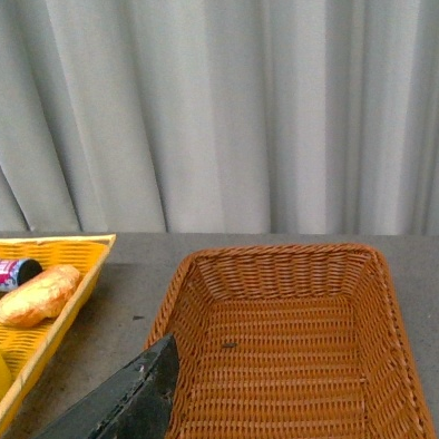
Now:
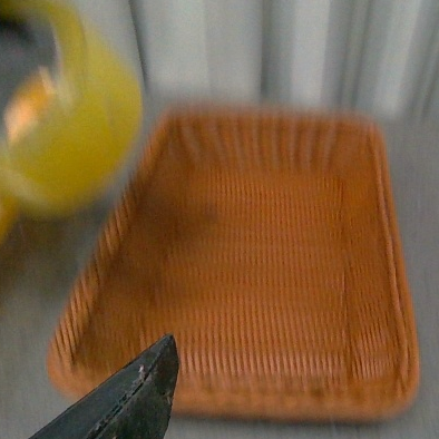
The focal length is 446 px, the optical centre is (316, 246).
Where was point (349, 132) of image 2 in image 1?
[354, 255]
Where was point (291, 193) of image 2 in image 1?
[305, 317]
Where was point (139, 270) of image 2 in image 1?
hidden
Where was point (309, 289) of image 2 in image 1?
[330, 412]
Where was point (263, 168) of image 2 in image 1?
[277, 296]
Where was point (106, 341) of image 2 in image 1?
out of view
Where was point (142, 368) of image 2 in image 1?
on the gripper
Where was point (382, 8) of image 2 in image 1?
[371, 144]
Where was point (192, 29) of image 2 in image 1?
[206, 179]
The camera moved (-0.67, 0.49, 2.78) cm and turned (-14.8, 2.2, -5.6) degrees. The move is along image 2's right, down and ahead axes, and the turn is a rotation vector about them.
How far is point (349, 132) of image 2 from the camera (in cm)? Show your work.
In image 1: (354, 255)
Lens distortion: small
With the camera's turn undone = (354, 255) rotated by (14.8, -2.2, 5.6) degrees = (342, 141)
Disparity in y = 141 - 132 = 9 px, too small to triangulate
Depth by eye ≈ 50.4 cm
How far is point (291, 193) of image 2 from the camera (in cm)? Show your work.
In image 1: (305, 317)
Lens distortion: small
With the camera's turn undone = (305, 317) rotated by (14.8, -2.2, 5.6) degrees = (287, 199)
Disparity in y = 199 - 193 = 6 px, too small to triangulate
Depth by eye ≈ 48.9 cm
